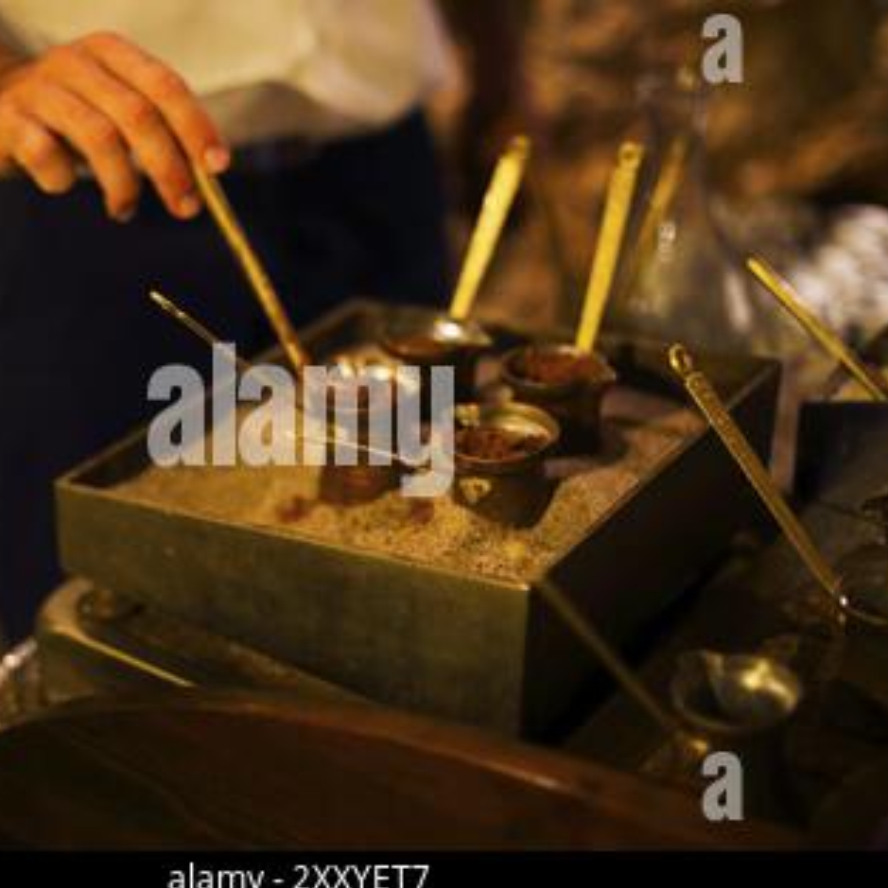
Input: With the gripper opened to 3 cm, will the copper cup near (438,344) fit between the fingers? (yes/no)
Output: no
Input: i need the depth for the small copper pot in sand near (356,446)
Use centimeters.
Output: 139.0
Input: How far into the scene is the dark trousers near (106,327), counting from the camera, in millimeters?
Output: 1954
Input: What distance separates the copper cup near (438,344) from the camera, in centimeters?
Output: 147.8
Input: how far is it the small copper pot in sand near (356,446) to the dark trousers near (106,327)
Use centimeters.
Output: 60.6
